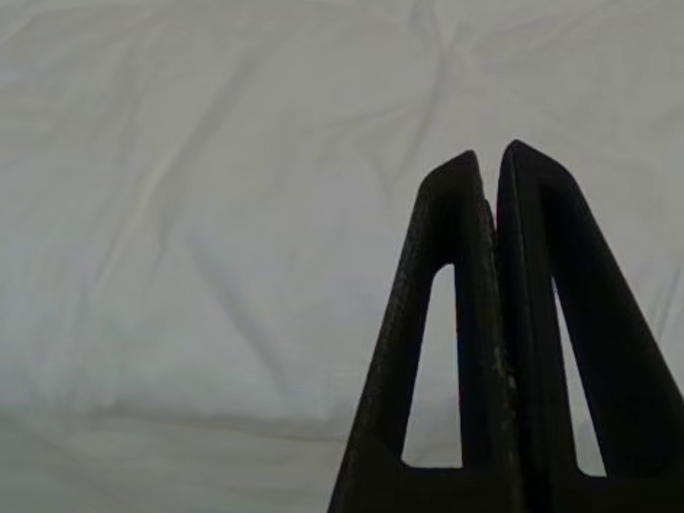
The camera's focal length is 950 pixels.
The spot at column 199, row 350 lies at roughly 451mm from the camera.
The spot at column 458, row 61 lies at roughly 573mm from the camera.
The spot at column 645, row 0 lies at roughly 614mm from the camera.
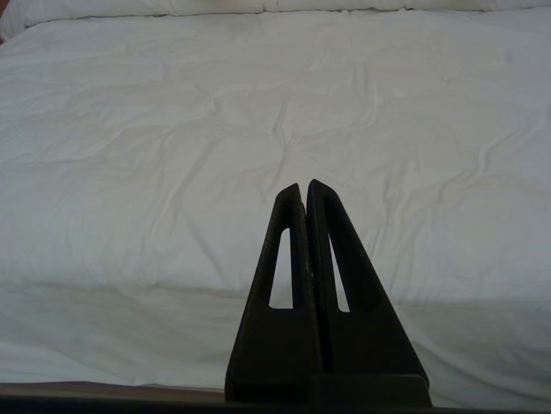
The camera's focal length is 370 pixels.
The spot at column 197, row 186 lies at roughly 516mm from the camera.
The spot at column 37, row 298 lies at roughly 475mm from the camera.
The spot at column 93, row 309 lies at roughly 477mm from the camera.
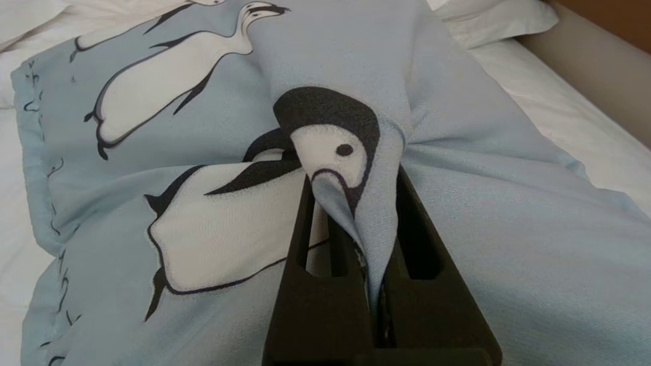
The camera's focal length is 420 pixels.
The spot at column 308, row 69 lies at roughly 125mm from the camera.
The spot at column 1, row 7 lies at roughly 892mm from the camera.
The spot at column 368, row 78 lies at roughly 126mm from the camera.
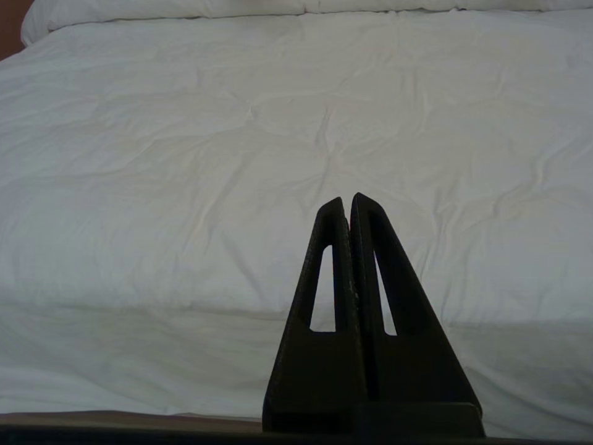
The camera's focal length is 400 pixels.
The spot at column 419, row 225 lies at roughly 475mm from the camera.
The spot at column 4, row 348 lies at roughly 547mm from the camera.
The spot at column 118, row 230 lies at roughly 499mm from the camera.
